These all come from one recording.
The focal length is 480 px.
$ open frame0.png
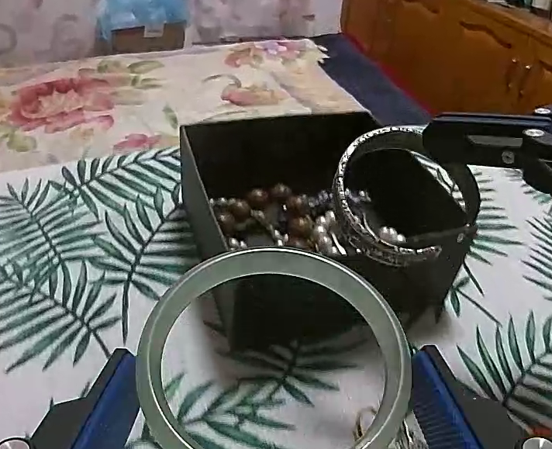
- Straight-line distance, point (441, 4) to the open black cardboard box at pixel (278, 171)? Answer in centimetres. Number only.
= 164.5
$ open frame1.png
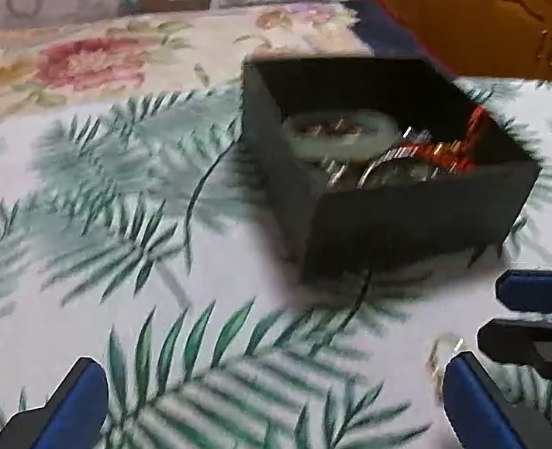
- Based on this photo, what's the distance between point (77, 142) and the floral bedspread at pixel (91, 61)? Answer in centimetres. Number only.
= 86.9
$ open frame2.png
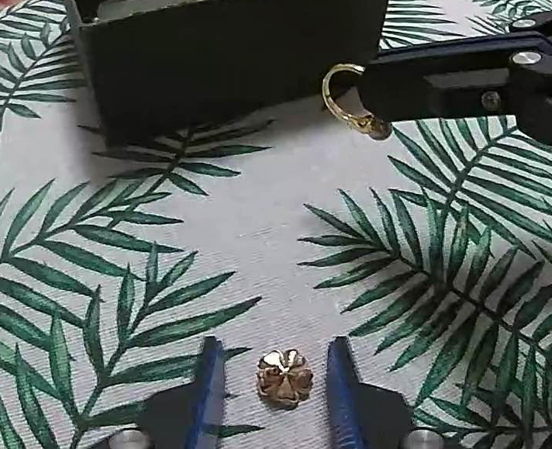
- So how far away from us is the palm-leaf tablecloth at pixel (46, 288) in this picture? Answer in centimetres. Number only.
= 14.1
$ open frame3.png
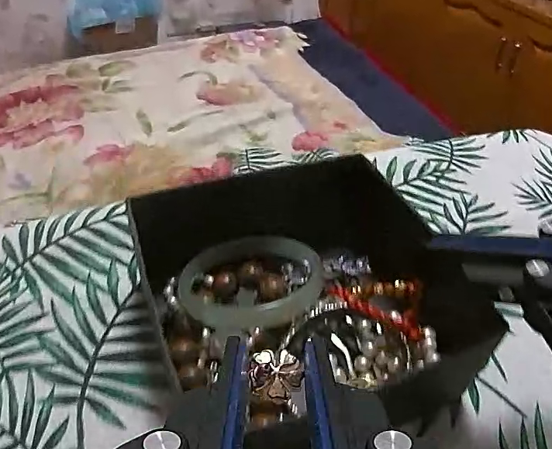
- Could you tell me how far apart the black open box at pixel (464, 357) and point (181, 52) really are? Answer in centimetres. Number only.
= 122.8
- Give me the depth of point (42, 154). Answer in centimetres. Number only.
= 83.9
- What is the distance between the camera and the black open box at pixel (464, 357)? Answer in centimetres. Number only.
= 16.6
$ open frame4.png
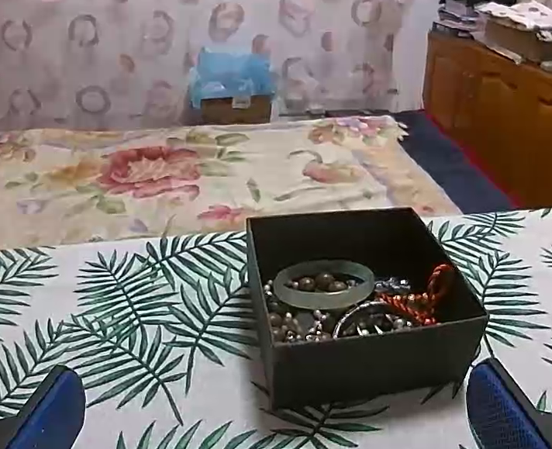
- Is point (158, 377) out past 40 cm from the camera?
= No.
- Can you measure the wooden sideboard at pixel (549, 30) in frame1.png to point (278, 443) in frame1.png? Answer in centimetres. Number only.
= 157.5
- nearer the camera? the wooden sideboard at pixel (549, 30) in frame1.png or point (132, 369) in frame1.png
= point (132, 369) in frame1.png
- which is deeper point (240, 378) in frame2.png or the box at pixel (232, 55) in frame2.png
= box at pixel (232, 55) in frame2.png
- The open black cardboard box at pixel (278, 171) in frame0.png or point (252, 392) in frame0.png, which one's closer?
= point (252, 392) in frame0.png
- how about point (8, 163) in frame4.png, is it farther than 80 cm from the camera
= Yes.
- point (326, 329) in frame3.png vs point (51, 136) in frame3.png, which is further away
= point (51, 136) in frame3.png
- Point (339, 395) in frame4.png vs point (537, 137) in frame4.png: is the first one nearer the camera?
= Yes.
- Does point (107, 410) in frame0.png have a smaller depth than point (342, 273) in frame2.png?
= Yes.
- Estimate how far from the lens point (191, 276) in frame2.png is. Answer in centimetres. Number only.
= 14.8
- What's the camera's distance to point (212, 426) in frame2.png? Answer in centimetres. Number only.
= 9.8
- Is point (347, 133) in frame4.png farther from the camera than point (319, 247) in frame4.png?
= Yes.
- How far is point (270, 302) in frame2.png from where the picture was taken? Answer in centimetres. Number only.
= 14.3
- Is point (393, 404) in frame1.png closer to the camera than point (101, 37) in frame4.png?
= Yes.
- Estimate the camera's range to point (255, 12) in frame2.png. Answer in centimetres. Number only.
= 16.3
